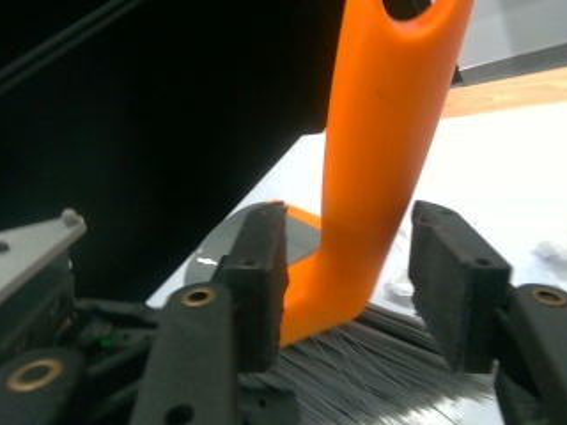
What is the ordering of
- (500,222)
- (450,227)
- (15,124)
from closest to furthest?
(450,227)
(500,222)
(15,124)

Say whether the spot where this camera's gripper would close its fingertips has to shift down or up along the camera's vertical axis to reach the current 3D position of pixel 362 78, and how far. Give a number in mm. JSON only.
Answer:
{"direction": "up", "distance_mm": 34}

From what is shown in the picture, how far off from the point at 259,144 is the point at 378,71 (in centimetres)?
81.8

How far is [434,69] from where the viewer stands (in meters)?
0.08

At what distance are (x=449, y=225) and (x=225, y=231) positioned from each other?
0.42 meters

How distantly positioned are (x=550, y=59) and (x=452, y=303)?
6.103 feet

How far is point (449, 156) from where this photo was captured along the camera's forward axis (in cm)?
35.6

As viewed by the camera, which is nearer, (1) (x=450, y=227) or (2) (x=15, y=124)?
(1) (x=450, y=227)

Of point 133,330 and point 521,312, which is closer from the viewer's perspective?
point 521,312

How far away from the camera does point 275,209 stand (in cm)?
10.6

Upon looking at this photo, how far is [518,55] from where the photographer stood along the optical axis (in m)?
1.56

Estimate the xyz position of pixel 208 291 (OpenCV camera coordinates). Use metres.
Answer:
(-0.014, 0.015, 0.074)

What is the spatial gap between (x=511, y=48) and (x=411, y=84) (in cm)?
188.7

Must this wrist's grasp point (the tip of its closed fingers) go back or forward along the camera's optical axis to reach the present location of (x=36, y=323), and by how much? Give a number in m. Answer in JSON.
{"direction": "forward", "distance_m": 0.035}

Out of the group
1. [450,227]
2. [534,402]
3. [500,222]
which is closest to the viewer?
[534,402]

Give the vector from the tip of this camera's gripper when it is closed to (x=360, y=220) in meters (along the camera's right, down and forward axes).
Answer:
(0.002, -0.004, -0.015)

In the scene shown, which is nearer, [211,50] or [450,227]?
[450,227]

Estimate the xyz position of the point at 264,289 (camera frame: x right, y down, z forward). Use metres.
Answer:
(-0.003, 0.015, 0.073)

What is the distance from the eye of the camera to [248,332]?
2.97 inches

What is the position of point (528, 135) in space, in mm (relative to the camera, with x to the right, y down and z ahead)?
(208, -66, 310)

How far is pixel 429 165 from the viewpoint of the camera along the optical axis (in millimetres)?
364

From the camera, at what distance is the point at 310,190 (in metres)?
0.47

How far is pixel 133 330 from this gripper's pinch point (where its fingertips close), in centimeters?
12.7

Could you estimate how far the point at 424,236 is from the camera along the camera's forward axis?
3.50 inches

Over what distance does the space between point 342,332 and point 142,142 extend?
0.62m

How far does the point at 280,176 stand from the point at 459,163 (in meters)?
0.28

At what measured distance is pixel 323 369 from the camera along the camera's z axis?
0.882ft
